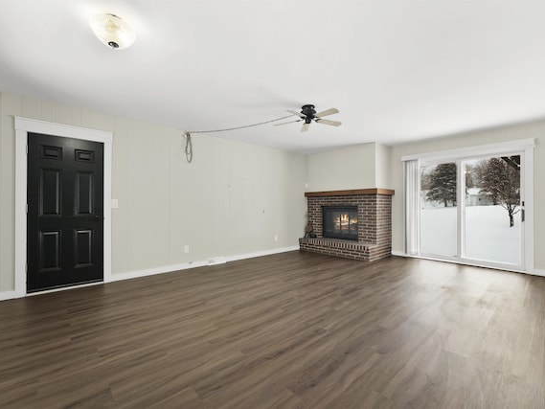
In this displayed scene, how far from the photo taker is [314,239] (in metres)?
6.41

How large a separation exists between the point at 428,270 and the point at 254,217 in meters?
3.38

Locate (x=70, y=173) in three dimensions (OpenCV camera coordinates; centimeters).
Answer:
(-271, -41, 366)

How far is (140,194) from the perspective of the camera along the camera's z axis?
4.28 meters

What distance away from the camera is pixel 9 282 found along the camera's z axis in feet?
10.7

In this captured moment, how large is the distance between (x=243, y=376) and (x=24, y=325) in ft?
7.34

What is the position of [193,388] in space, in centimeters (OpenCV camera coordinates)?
(-48, 111, 165)

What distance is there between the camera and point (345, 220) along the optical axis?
6.30 metres

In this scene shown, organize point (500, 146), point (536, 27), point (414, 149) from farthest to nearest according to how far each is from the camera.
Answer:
point (414, 149) > point (500, 146) > point (536, 27)

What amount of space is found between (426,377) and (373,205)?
421 centimetres

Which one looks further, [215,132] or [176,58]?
[215,132]

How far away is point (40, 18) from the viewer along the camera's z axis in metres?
1.94

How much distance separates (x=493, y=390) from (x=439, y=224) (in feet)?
14.5

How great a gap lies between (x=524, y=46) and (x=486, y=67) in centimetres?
34

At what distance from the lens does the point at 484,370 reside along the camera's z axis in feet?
6.00

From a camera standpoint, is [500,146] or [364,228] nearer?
[500,146]

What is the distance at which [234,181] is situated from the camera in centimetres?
553

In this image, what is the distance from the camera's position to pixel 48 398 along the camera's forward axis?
1.56m

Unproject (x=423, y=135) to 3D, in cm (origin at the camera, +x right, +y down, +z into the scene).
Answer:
(279, -127, 502)

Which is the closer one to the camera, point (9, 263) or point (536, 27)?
point (536, 27)

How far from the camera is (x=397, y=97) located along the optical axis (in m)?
3.31

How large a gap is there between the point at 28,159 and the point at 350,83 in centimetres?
395

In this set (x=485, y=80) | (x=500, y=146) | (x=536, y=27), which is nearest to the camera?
(x=536, y=27)
